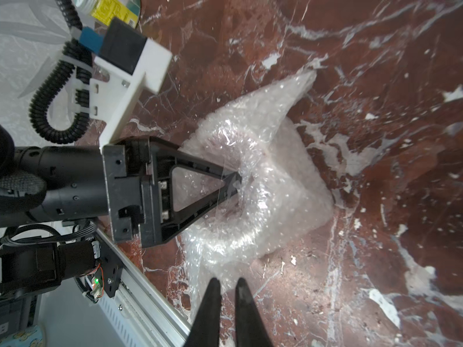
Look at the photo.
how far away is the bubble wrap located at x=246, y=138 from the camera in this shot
approx. 13.7 cm
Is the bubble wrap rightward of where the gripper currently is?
yes
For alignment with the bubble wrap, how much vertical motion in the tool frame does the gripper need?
4.8 cm up
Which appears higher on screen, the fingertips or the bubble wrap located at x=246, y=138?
the bubble wrap located at x=246, y=138
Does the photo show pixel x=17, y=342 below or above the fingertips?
below
